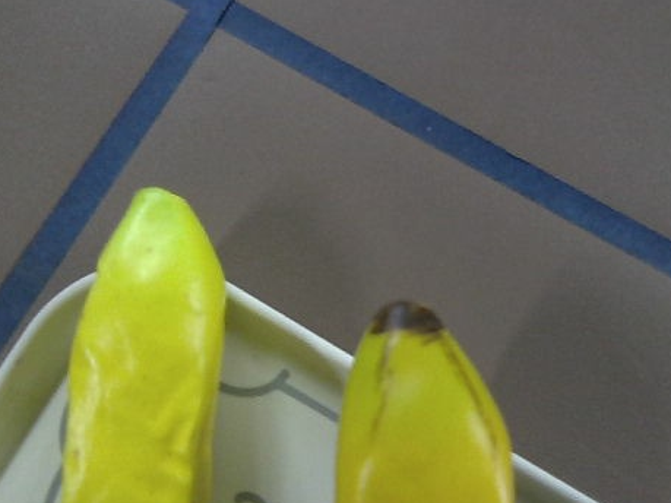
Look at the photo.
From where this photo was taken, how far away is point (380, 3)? approximately 20.3 cm
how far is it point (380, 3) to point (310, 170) approximately 5.7 cm
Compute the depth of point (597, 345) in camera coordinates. approximately 18.6 cm
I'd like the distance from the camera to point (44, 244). approximately 19.0 cm
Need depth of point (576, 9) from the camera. approximately 20.3 cm
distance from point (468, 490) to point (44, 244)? approximately 13.1 cm
